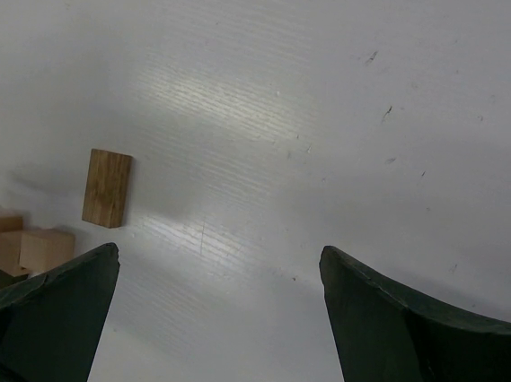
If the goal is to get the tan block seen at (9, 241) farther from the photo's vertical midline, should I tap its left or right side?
Right
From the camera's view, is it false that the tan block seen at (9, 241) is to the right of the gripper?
Yes
